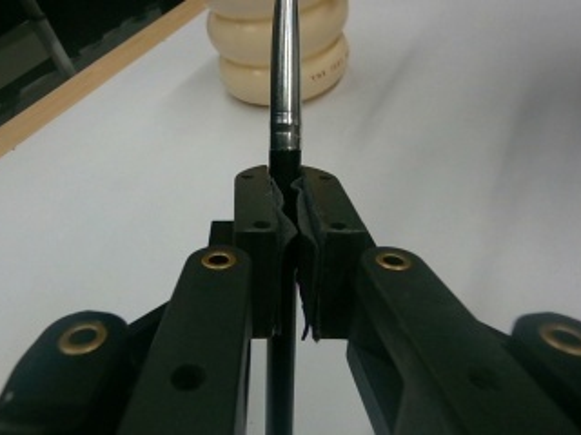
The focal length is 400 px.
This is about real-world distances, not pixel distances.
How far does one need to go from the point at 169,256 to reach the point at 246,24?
15.8 centimetres

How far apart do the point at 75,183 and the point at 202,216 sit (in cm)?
11.3

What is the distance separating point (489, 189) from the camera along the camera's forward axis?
22.3 cm

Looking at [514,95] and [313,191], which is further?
[514,95]

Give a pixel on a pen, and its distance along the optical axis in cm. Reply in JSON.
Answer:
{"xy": [284, 73], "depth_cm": 10.7}

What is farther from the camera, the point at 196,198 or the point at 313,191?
the point at 196,198

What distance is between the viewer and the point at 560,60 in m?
0.30

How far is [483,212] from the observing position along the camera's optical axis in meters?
0.21

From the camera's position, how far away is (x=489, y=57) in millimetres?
312

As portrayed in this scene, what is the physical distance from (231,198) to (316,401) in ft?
0.43

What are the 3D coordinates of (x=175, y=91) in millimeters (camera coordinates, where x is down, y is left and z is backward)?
(-114, 104, -346)

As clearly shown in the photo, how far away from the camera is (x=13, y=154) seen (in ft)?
1.02

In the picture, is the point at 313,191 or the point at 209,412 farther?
the point at 313,191

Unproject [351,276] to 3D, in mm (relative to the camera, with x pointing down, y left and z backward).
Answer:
(12, -13, -84)

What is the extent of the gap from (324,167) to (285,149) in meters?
0.15

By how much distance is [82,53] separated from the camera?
83.71 inches

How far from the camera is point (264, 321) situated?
0.09m

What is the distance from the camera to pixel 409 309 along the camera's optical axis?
0.212 feet
